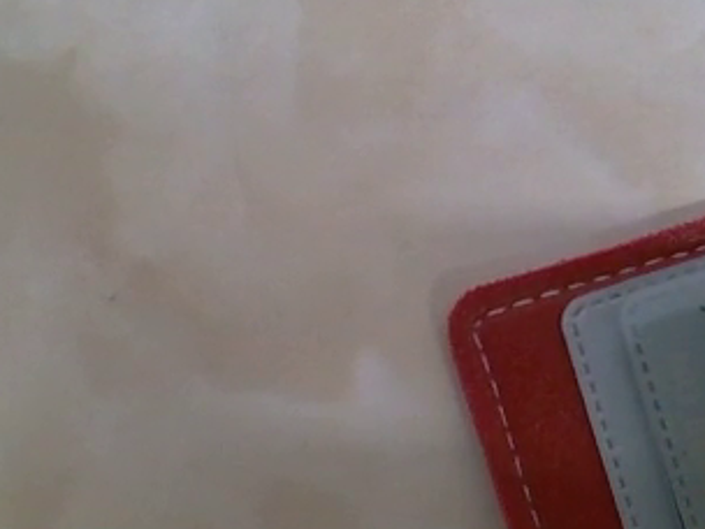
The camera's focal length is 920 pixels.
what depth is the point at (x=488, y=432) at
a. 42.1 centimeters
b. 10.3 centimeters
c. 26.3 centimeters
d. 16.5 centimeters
b. 10.3 centimeters
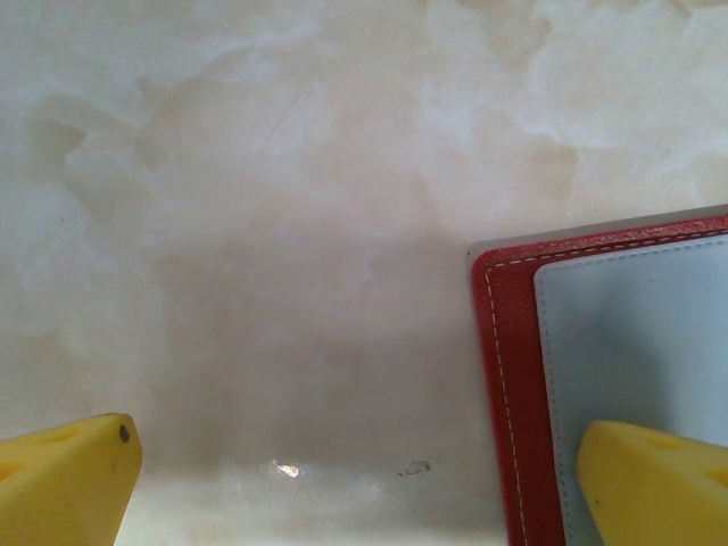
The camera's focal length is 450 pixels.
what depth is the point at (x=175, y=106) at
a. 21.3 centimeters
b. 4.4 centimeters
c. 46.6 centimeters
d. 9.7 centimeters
d. 9.7 centimeters
